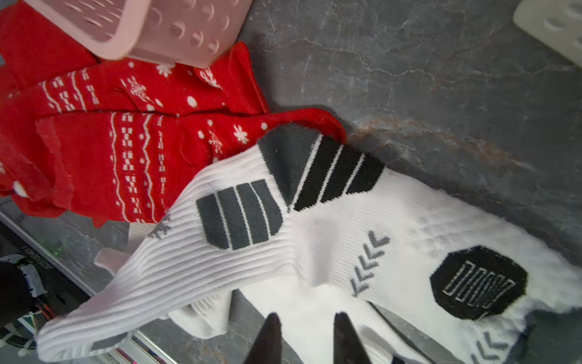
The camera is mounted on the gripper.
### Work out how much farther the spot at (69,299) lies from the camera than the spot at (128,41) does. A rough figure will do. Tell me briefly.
The spot at (69,299) is farther by 19cm.

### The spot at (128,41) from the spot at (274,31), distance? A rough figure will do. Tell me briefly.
Around 9cm, point to point.

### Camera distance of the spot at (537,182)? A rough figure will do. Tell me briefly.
About 13cm.

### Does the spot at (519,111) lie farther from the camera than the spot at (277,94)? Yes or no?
No

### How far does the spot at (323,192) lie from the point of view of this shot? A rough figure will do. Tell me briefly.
16cm.

